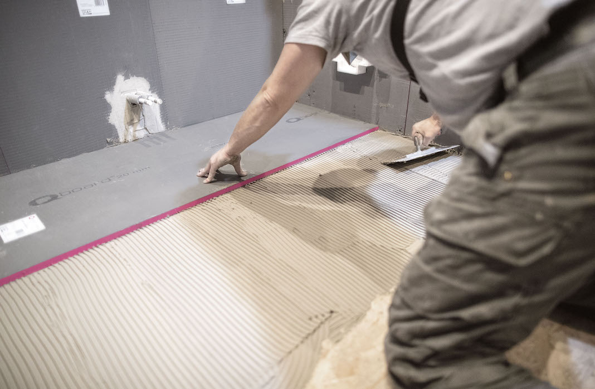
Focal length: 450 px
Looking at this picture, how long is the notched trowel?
26 centimetres

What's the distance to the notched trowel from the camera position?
153 centimetres

